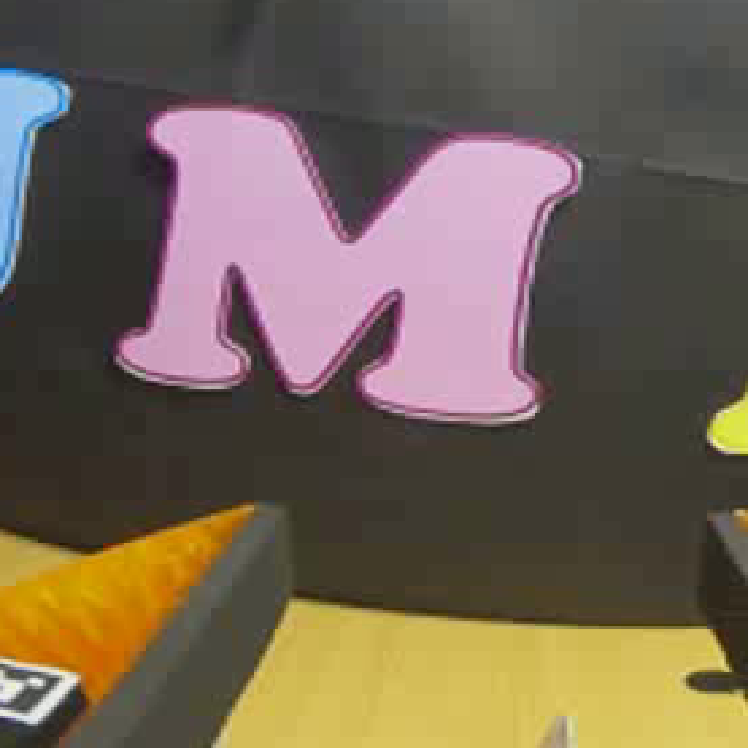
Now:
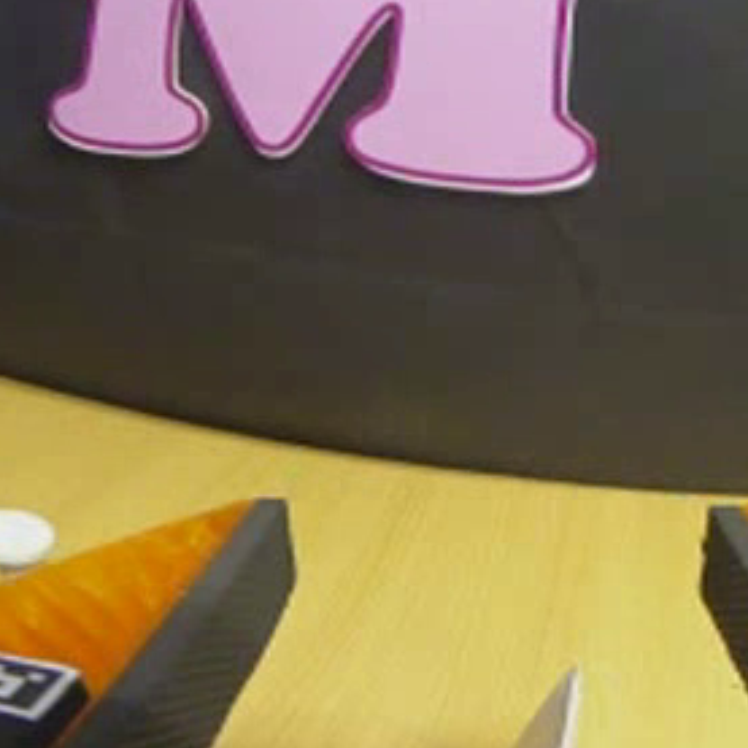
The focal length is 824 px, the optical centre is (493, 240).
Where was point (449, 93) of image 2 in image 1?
[436, 354]
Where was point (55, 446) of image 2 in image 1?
hidden
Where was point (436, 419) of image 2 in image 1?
[412, 584]
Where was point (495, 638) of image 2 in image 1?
[474, 735]
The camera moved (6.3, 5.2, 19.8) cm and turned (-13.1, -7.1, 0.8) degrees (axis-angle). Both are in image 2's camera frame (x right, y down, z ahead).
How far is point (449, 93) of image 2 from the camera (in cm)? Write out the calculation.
Same point in image 1: (436, 354)
Lens distortion: too large to triangulate
Estimated depth ≈ 49.5 cm
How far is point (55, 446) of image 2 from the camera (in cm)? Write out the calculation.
Same point in image 1: hidden, so can't triangulate
Estimated depth ≈ 56.7 cm
